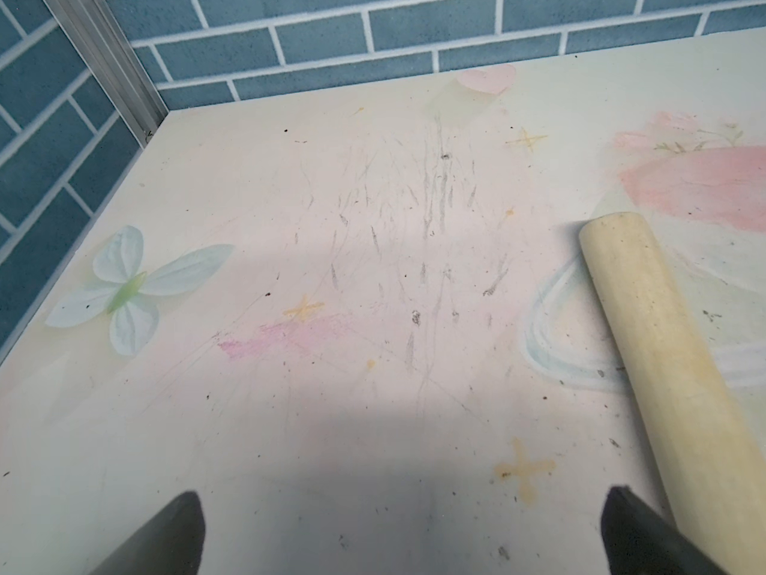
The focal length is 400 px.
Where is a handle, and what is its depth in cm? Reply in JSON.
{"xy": [729, 504], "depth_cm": 13.3}
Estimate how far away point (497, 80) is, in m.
0.356
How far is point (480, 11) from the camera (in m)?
0.356
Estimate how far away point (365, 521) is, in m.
0.159
